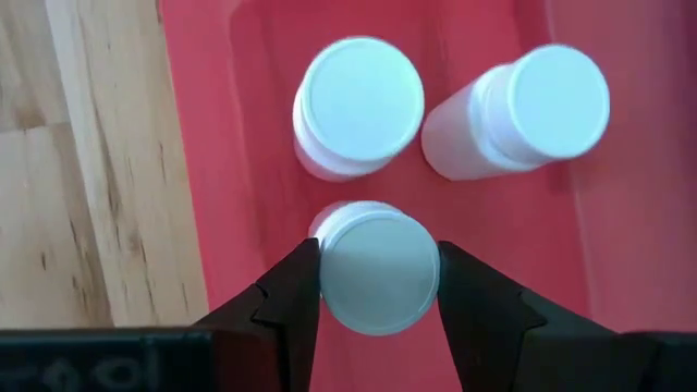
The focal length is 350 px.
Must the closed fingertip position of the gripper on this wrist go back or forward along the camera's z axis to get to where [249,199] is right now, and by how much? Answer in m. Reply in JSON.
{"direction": "forward", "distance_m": 0.054}

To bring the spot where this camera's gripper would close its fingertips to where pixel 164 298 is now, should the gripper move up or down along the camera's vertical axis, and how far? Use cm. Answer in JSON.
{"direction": "down", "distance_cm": 2.6}

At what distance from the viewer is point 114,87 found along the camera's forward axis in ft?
0.509

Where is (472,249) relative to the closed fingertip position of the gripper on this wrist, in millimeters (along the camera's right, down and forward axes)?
(52, 7, 71)

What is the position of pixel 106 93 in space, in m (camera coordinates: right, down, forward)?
(-0.108, -0.047, 0.154)

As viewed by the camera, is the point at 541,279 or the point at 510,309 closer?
the point at 510,309

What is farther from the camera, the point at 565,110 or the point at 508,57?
the point at 508,57

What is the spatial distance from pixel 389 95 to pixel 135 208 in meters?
0.125

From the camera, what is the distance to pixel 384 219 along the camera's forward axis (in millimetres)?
98

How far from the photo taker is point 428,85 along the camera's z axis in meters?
0.177

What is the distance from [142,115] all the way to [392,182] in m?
0.119

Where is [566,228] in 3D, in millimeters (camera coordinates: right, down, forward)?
(116, 16, 189)

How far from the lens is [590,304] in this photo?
19.0 cm

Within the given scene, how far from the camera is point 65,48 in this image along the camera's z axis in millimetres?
152

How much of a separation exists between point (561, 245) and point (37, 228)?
251 mm

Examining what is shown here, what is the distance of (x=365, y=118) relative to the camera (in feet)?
0.322

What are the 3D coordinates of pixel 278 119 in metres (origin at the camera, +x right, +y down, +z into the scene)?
(-0.034, -0.038, 0.166)

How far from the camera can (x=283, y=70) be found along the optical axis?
167 mm

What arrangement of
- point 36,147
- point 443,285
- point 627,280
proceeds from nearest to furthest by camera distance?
1. point 443,285
2. point 36,147
3. point 627,280

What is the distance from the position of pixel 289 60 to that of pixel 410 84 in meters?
0.088

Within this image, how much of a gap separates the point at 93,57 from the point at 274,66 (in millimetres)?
79

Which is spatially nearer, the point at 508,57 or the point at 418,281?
the point at 418,281

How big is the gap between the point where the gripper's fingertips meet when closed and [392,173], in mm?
73

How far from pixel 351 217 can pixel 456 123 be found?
66mm

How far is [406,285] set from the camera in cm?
9.9

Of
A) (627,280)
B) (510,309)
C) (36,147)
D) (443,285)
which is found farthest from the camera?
(627,280)

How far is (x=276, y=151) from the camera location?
16.6 centimetres
